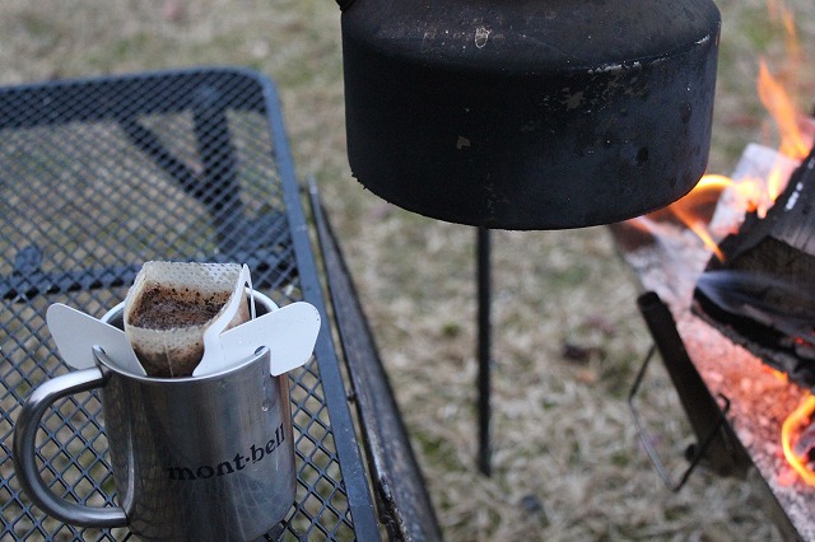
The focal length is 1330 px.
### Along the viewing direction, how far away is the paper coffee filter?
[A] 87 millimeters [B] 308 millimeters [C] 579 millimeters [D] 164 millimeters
C

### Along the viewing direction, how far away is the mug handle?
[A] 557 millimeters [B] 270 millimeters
A

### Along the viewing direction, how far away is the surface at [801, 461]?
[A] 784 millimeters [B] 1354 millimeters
A

